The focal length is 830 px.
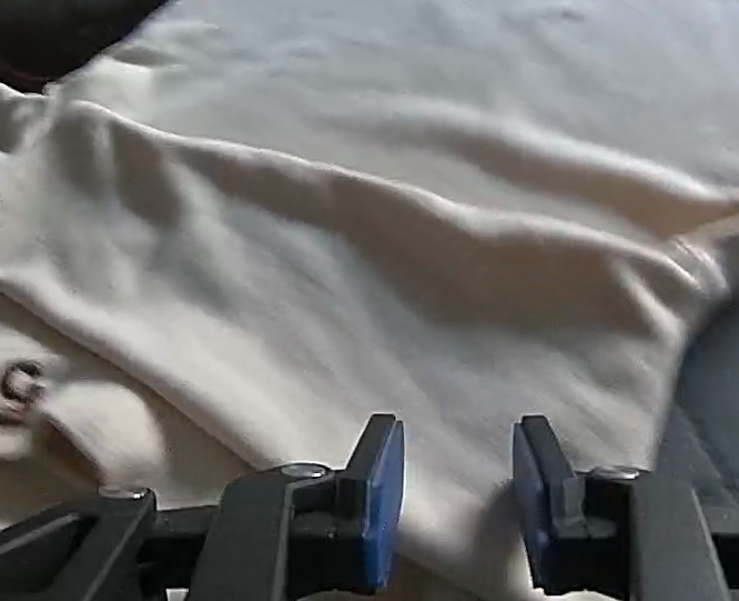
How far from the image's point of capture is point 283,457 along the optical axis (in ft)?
0.62

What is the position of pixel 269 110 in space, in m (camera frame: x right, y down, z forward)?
(-0.037, -0.067, 0.288)

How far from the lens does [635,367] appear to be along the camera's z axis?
0.19 metres

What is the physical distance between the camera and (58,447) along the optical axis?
7.82 inches

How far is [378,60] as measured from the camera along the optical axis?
295 millimetres

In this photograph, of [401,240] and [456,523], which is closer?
[456,523]

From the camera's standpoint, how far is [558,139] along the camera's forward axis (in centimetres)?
25.0

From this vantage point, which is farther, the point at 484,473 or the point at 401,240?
the point at 401,240

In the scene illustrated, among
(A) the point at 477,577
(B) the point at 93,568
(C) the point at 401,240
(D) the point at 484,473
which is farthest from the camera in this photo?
(C) the point at 401,240

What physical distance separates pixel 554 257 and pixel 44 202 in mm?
172

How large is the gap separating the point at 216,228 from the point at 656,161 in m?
0.14

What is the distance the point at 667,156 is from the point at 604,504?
170mm

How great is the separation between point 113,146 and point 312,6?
0.11m

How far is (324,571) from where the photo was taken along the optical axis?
0.313 feet

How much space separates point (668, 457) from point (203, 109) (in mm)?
205

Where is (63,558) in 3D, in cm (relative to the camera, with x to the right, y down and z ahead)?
(-3.4, 2.9, 8.4)

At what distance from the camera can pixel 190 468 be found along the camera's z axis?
193 millimetres

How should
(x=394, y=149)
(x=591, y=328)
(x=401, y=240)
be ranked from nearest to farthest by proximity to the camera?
(x=591, y=328), (x=401, y=240), (x=394, y=149)

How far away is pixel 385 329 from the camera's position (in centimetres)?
21.6

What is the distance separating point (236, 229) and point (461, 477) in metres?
0.12

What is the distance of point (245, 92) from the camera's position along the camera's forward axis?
0.30 metres

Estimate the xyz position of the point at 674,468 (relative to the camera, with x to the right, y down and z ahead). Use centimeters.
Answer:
(7.0, 4.0, 18.0)
